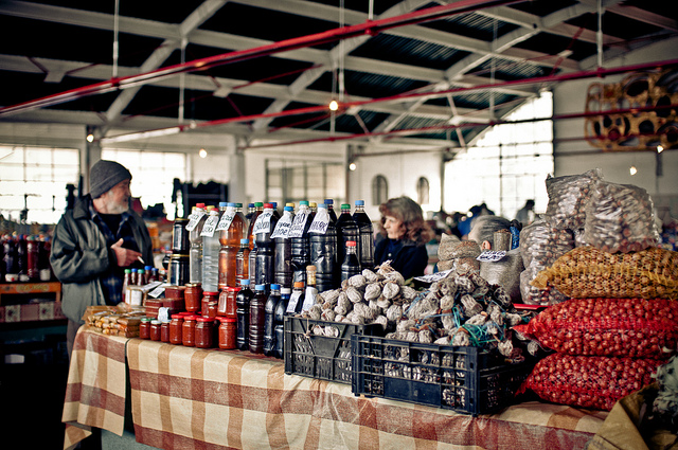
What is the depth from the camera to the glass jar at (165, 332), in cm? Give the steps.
Edges: (165, 321), (164, 342)
True span across the line of sight ≈ 10.9 cm
Span in pixels = √((165 − 164)² + (342 − 321)²) = 21 px
Focal length ≈ 580 px
Distance = focal length × true span ÷ span in pixels = 580 × 10.9 ÷ 21 = 301.0 cm
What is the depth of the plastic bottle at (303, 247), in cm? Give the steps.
Edges: (305, 200), (295, 282)
True span across the line of sight ≈ 37.9 cm
Span in pixels = √((305 − 295)² + (282 − 200)²) = 83 px
Distance = focal length × true span ÷ span in pixels = 580 × 37.9 ÷ 83 = 264.8 cm
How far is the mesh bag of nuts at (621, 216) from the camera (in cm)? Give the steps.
Edges: (584, 227), (657, 227)
True span across the line of sight ≈ 24.4 cm
Span in pixels = 657 − 584 = 73 px
Distance = focal length × true span ÷ span in pixels = 580 × 24.4 ÷ 73 = 193.9 cm
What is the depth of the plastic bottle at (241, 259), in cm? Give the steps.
Edges: (243, 238), (239, 285)
True span across the line of sight ≈ 23.8 cm
Span in pixels = √((243 − 239)² + (285 − 238)²) = 47 px
Distance = focal length × true span ÷ span in pixels = 580 × 23.8 ÷ 47 = 293.7 cm
